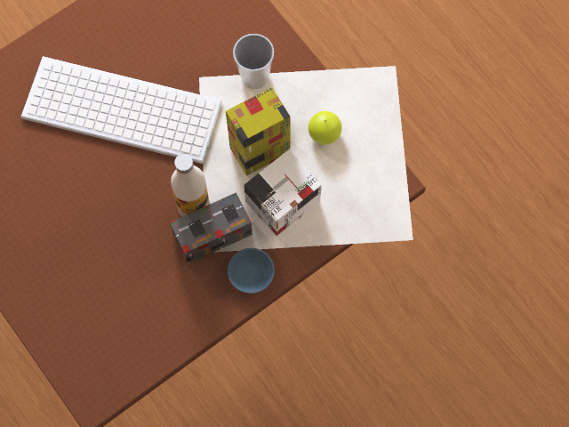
the box located at (283, 192) z distance from camera (m): 2.1
depth reading for the keyboard located at (122, 109) (m): 2.3
the bottle located at (188, 186) range from camera (m): 2.0
the point at (201, 99) distance from lens (m): 2.3
the point at (274, 166) depth (from camera) (m): 2.1
the point at (283, 181) depth (m): 2.1
the point at (121, 101) distance to camera (m): 2.3
depth reading for the point at (276, 152) (m): 2.2
